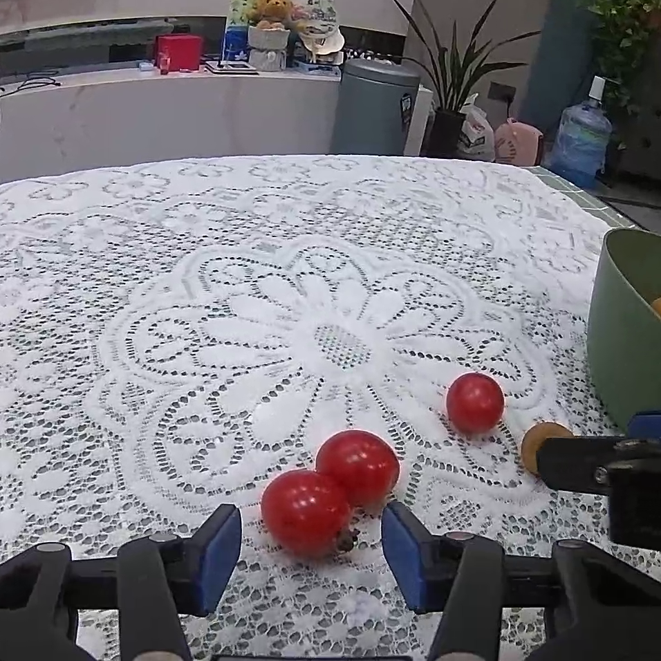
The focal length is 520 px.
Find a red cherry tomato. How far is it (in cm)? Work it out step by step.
Location: (306, 512)
Edges: (263, 493), (343, 530)
Apparent size = sqrt((343 - 263)**2 + (530 - 493)**2) = 88 px
Physical size ~ 3.1 cm
Distance = focal length * physical size / apparent size = 520 * 3.1 / 88 = 18.3 cm
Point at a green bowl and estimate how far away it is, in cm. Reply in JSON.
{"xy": [640, 366], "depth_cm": 21.6}
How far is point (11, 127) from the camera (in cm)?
120.5
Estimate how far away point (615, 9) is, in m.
1.70
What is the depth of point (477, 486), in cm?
21.7
